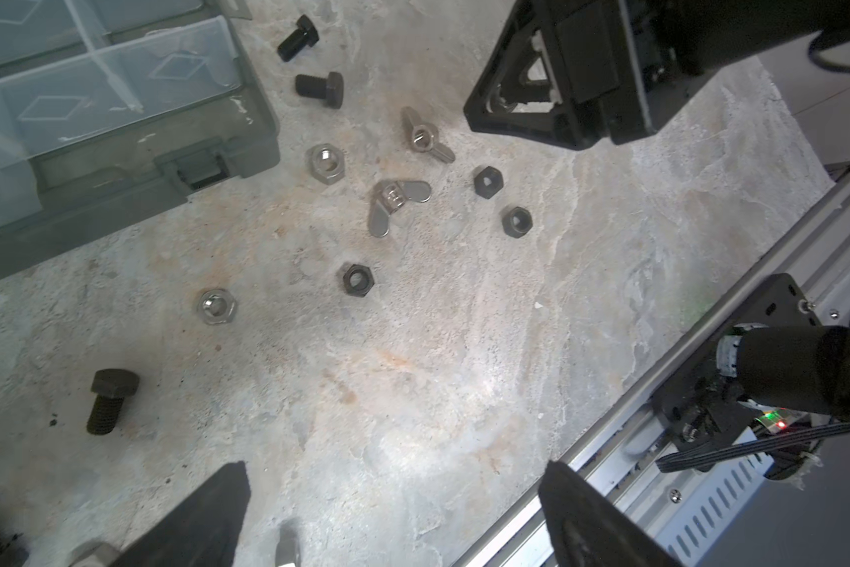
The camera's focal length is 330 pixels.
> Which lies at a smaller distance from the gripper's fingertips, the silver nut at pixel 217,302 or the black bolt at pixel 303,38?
The silver nut
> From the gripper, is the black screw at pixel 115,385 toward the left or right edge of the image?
Left
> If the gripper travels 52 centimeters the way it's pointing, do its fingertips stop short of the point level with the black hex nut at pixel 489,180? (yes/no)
No
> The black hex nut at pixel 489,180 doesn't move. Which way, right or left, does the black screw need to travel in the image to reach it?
Right
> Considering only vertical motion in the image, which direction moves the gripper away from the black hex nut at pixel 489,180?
Down
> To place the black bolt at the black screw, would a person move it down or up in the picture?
Down
